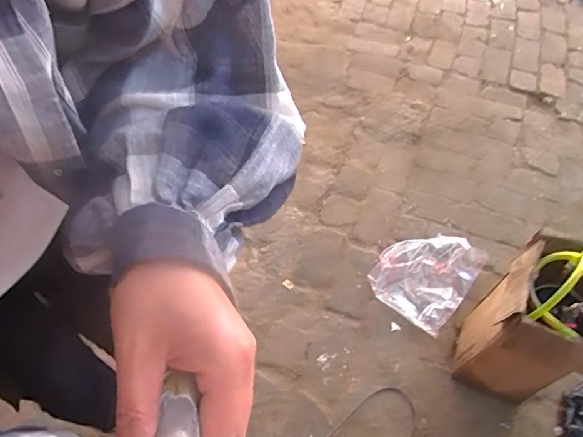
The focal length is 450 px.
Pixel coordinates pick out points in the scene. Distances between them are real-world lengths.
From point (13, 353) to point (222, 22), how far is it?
1.457ft

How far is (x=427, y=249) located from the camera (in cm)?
139.3

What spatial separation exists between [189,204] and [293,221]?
1229mm

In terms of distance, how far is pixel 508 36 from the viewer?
209.3 cm

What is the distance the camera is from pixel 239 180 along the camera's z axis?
0.973 ft

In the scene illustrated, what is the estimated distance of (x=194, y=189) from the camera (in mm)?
280

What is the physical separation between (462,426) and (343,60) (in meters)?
1.537

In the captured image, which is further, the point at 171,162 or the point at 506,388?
the point at 506,388

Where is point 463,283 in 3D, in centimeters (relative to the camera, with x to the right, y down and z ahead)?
(52.6, 20.0, 134.8)

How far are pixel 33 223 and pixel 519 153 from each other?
65.24 inches

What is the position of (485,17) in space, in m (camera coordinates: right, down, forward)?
(0.897, -0.925, 2.084)

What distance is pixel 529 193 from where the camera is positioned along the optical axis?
1.552m

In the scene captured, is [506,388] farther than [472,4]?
No

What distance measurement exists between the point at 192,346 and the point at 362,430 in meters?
1.028

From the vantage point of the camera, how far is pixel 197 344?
22.4cm

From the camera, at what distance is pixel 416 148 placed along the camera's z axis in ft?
5.523

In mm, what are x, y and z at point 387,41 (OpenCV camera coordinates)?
(437, -803, 2064)

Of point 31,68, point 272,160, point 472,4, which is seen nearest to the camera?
point 31,68

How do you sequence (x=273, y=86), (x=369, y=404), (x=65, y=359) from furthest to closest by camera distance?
1. (x=369, y=404)
2. (x=65, y=359)
3. (x=273, y=86)

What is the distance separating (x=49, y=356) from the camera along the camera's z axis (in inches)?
21.39

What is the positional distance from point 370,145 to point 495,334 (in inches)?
36.54

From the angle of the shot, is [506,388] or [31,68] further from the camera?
[506,388]

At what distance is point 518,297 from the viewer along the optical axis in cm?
91.1
